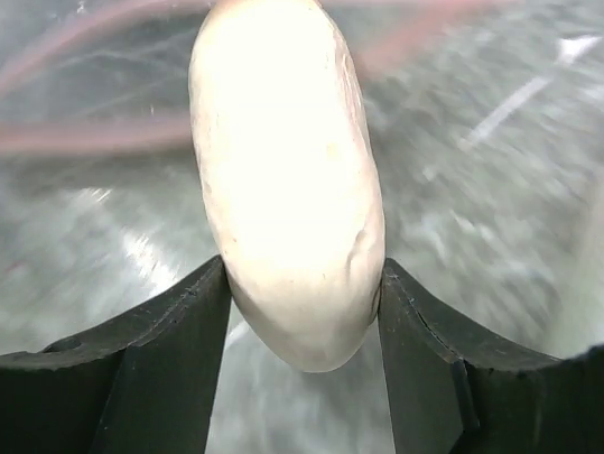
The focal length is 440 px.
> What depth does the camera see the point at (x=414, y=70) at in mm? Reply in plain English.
It's roughly 229 mm from the lens.
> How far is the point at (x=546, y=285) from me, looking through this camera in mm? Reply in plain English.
216 mm.
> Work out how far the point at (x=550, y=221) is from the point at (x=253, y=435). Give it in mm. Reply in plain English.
I get 182 mm.
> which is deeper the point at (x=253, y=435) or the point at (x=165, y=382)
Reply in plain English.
That's the point at (x=253, y=435).
